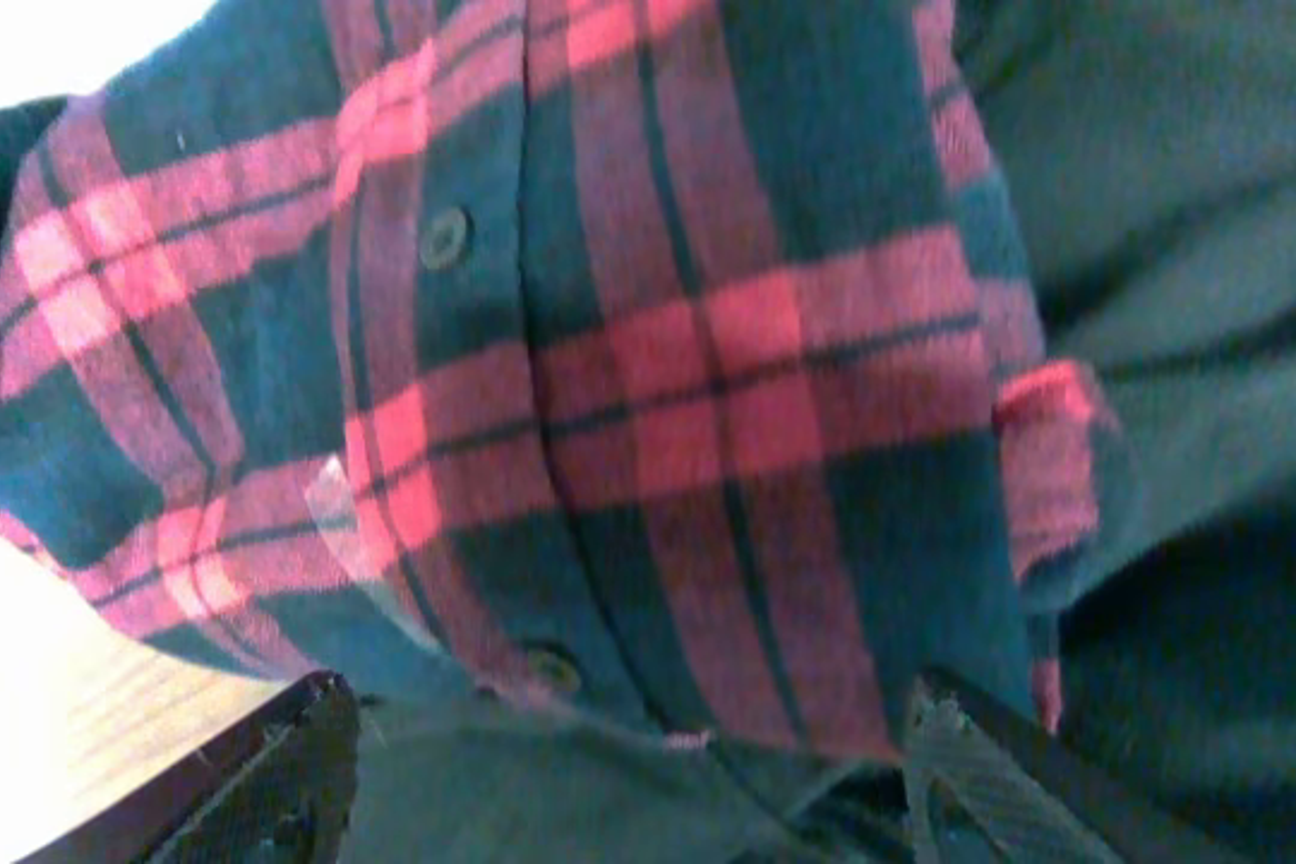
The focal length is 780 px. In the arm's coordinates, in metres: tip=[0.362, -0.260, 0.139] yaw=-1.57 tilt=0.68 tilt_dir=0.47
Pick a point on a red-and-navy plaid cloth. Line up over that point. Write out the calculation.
Red-and-navy plaid cloth: at (560, 262)
Going straight down, the gripper lands at: (672, 672)
Gap right in the picture ≈ -0.013 m
Gap up in the picture ≈ 0.063 m
Picture right, in the arm's axes = (cos(yaw), sin(yaw)) = (cos(-1.57), sin(-1.57)) = (0.001, -1.000)
Picture up, in the arm's axes = (-sin(yaw), cos(yaw)) = (1.000, 0.001)
Move = gap right × picture right + gap up × picture up = -0.013 × (0.001, -1.000) + 0.063 × (1.000, 0.001) = (0.063, 0.013) m
New position = tip + move = (0.362, -0.260) + (0.063, 0.013) = (0.425, -0.247) m
Distance to move = √(0.063² + 0.013²) = 0.064 m
Lined up already (within 0.02 m)? 0.064 ≥ 0.02, so no
